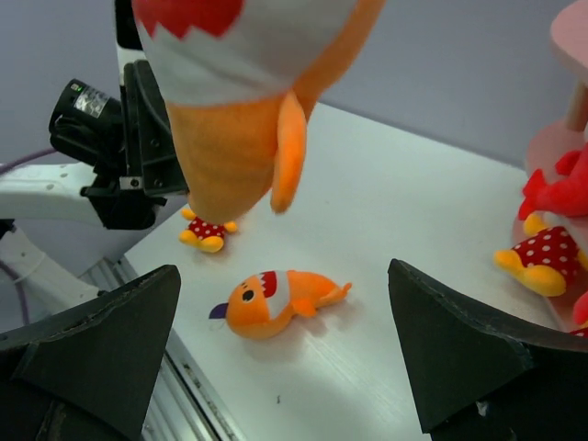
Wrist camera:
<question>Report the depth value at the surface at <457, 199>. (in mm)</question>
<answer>707</answer>
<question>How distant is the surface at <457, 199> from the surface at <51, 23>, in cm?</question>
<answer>83.3</answer>
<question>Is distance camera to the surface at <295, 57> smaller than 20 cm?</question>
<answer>yes</answer>
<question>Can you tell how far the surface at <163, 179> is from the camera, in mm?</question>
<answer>261</answer>
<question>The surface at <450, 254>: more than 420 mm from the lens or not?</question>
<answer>yes</answer>
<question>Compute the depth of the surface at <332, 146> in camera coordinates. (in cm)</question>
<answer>93.2</answer>
